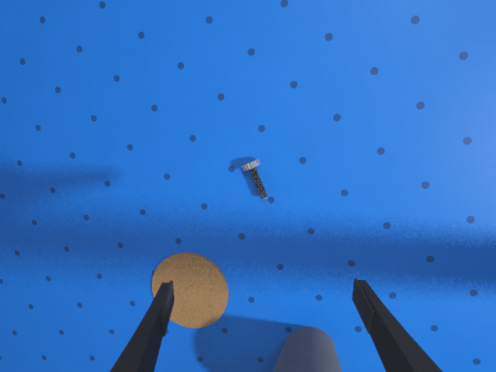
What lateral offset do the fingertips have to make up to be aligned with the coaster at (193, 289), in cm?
Left: 6.4 centimetres.

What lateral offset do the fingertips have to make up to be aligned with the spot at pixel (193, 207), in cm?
Left: 6.2 centimetres.

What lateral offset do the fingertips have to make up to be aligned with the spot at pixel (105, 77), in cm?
Left: 15.4 centimetres.

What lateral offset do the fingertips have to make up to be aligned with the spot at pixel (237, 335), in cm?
Left: 1.4 centimetres.

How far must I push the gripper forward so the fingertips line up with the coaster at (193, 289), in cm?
20.9 centimetres.

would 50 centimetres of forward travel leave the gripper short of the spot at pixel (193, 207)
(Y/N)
N.

